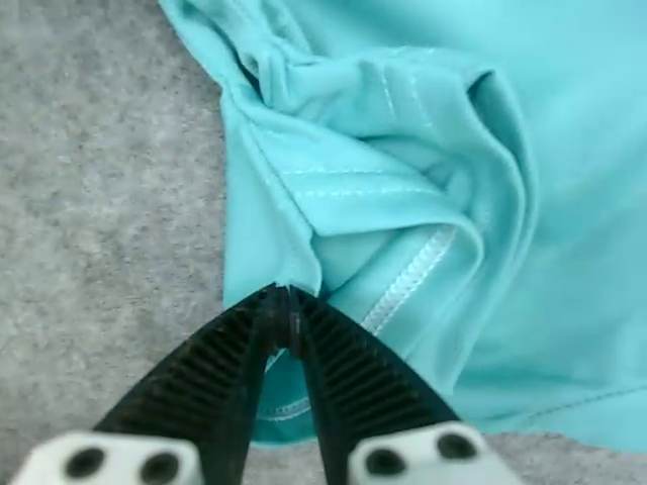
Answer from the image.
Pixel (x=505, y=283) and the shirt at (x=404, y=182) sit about 4.6 centimetres from each other.
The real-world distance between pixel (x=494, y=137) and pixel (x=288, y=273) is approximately 7.1 centimetres.
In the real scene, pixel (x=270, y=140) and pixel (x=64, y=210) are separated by 8.1 centimetres, point to point.
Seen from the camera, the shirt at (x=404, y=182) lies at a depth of 13.3 centimetres.
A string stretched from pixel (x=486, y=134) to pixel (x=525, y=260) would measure 4.7 centimetres.
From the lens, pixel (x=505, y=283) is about 14.3 centimetres away.
